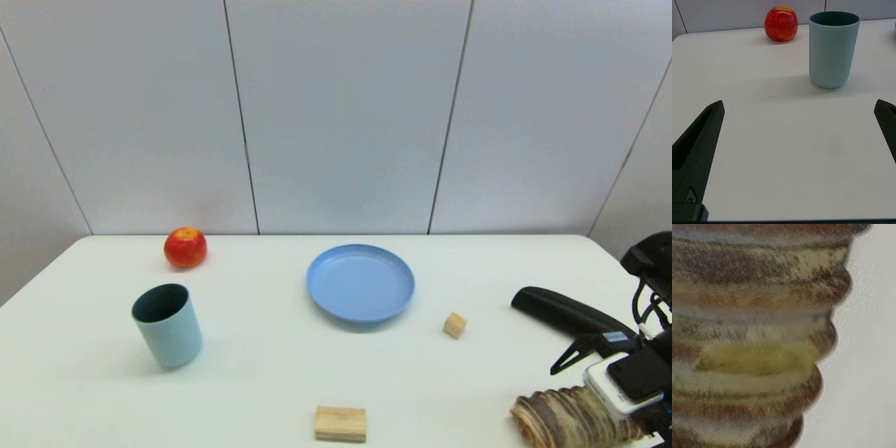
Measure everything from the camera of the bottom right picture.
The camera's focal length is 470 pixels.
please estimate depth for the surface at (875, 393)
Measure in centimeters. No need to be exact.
26 cm
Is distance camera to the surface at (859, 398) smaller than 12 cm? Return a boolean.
false
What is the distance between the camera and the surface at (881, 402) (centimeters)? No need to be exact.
26 cm
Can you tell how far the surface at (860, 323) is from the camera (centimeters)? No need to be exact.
24 cm
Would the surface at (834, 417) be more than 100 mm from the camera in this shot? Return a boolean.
true
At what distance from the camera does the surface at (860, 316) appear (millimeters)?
234 mm
